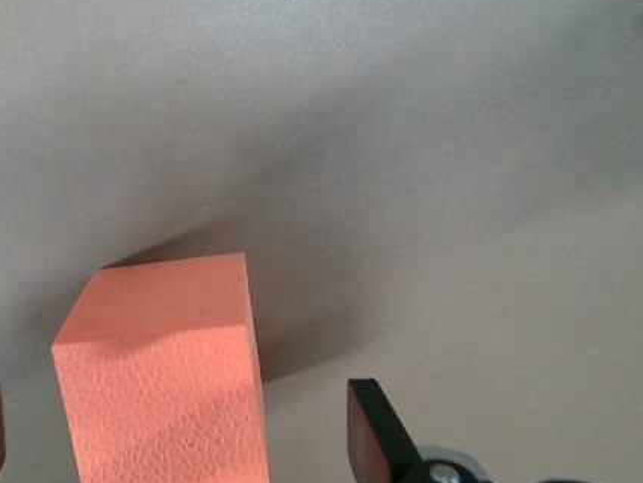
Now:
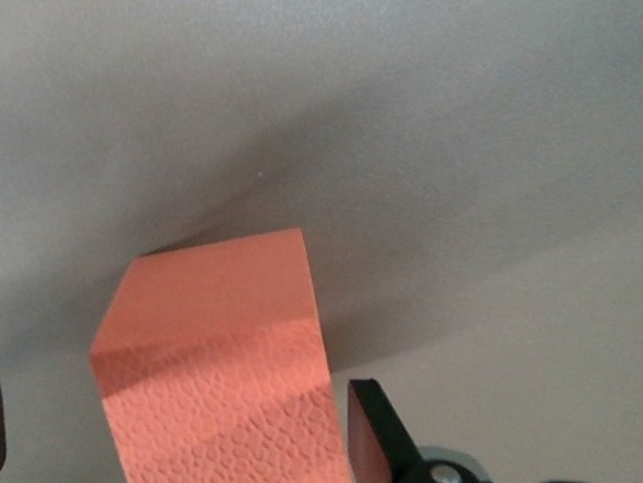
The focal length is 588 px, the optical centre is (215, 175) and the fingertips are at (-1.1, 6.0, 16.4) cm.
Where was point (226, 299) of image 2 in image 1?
[172, 308]
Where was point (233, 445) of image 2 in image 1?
[170, 432]
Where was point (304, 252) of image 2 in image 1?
[245, 271]
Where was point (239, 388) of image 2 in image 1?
[178, 382]
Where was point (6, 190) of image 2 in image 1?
out of view
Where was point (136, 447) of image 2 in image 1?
[87, 429]
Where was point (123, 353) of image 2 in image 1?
[80, 347]
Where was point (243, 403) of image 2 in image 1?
[181, 395]
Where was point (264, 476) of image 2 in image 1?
[194, 460]
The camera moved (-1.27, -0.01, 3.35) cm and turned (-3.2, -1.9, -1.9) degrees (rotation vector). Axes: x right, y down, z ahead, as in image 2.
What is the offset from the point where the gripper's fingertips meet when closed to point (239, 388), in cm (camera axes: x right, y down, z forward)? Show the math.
Same point in image 1: (178, 382)
Lens distortion: small
With the camera's turn undone = (178, 382) rotated by (3.2, 1.9, 1.9) degrees = (192, 344)
Parallax in x = 192 - 239 = -47 px
Pixels from centre = 192 - 215 = -23 px
Depth = (focal length * move right - pixels from centre * move ahead) / parallax = (588 * (-1.27) - (-23) * 3.35) / (-47) = (-746.76 - (-77.05)) / (-47) = -669.71 / (-47) = 14.2 cm
Right of the camera = (x - centre x) * depth / focal length = (239 - 215) * 14.2 / 588 = 0.6 cm
Down from the camera = (y - centre y) * depth / focal length = (388 - 175) * 14.2 / 588 = 5.1 cm
From the fingertips = (right, down, depth) - fingertips = (0.6, 5.1, 14.2) - (-1.1, 6.0, 16.4) = (1.7, -0.9, -2.2) cm
Between the fingers? yes
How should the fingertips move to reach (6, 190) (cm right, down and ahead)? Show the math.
Same point in image 1: out of view, so can't triangulate
Estimated depth: about 20.1 cm
Right of the camera = (x - centre x) * depth / focal length = (6 - 215) * 20.1 / 588 = -7.1 cm
Down from the camera = (y - centre y) * depth / focal length = (190 - 175) * 20.1 / 588 = 0.5 cm
From the fingertips = (right, down, depth) - fingertips = (-7.1, 0.5, 20.1) - (-1.1, 6.0, 16.4) = (-6.0, -5.5, 3.7) cm
Between the fingers? no
